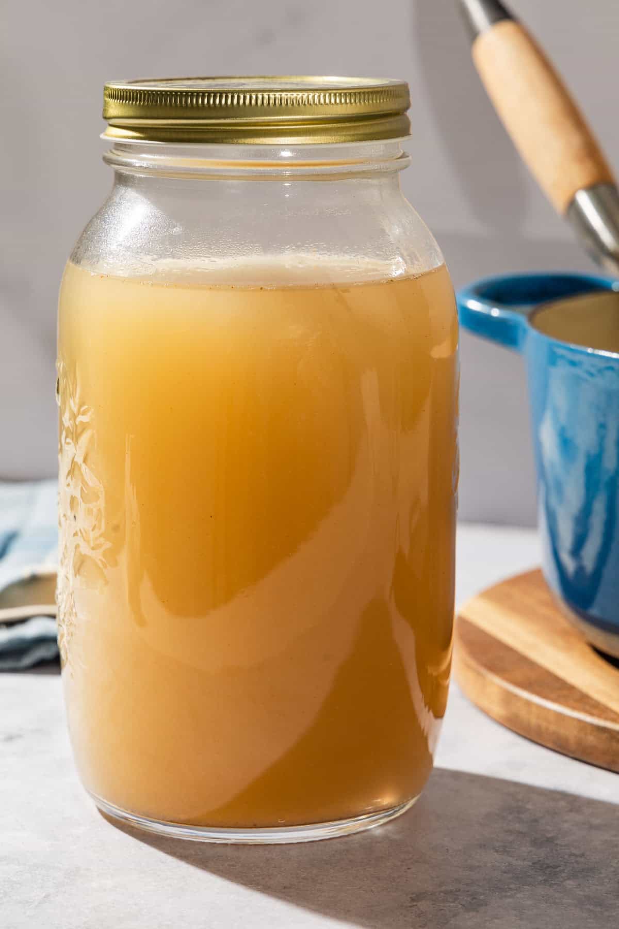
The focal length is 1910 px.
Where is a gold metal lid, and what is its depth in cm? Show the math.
Location: (256, 110)
Endpoints: (103, 110), (406, 110)
Size in the image = 406 − 103 = 303 px
Real size ≈ 8.7 cm
Depth = focal length × real size / size in the image = 1910 × 8.7 / 303 = 54.8 cm
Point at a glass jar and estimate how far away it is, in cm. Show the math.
Location: (258, 463)
Endpoints: (253, 836), (258, 83)
Size in the image = √((258 − 253)² + (836 − 83)²) = 753 px
Real size ≈ 22.6 cm
Depth = focal length × real size / size in the image = 1910 × 22.6 / 753 = 57.3 cm
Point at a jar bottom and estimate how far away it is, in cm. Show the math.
Location: (251, 832)
Endpoints: (98, 807), (402, 813)
Size in the image = √((402 − 98)² + (813 − 807)²) = 304 px
Real size ≈ 9.5 cm
Depth = focal length × real size / size in the image = 1910 × 9.5 / 304 = 59.7 cm
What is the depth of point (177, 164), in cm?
56.5
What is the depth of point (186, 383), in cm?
55.9
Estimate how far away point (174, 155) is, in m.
0.564
